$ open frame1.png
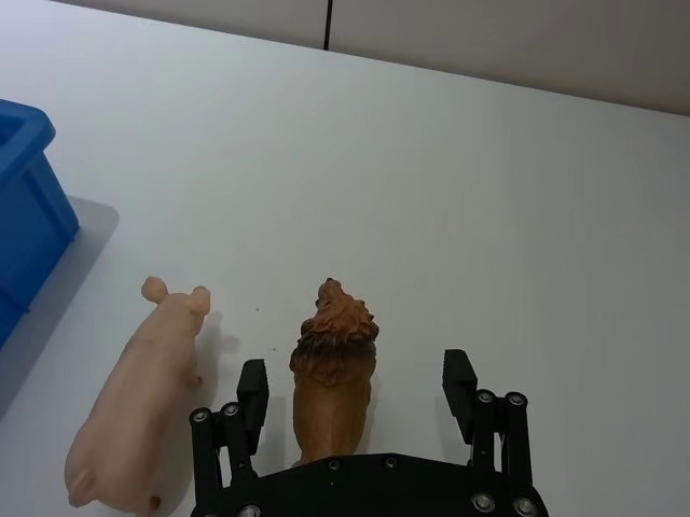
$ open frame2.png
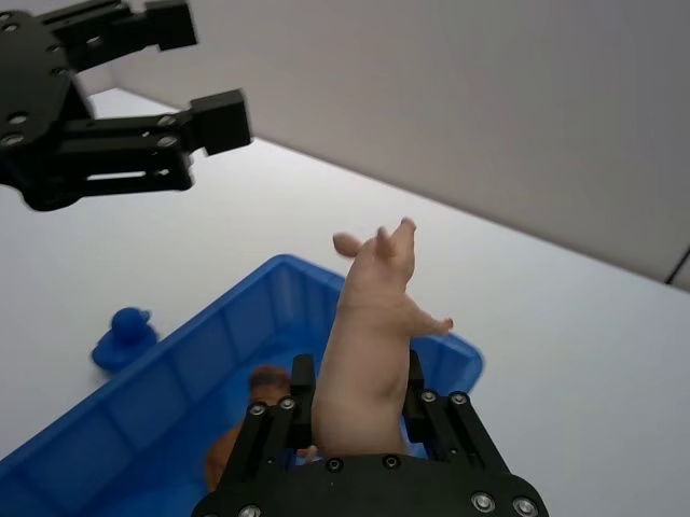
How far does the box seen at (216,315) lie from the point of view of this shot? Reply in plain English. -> 11.9 inches or so.
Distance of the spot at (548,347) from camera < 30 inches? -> Yes
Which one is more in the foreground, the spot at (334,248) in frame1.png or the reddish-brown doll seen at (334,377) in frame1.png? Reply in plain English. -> It looks like the reddish-brown doll seen at (334,377) in frame1.png is nearer.
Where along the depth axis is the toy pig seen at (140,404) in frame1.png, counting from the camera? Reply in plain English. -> Somewhere near 5.9 inches.
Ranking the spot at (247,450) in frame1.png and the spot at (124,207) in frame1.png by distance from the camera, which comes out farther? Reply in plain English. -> It's the spot at (124,207) in frame1.png.
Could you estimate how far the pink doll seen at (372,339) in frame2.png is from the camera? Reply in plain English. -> The camera is 5.7 inches from the pink doll seen at (372,339) in frame2.png.
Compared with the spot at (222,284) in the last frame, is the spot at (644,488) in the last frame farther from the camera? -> No
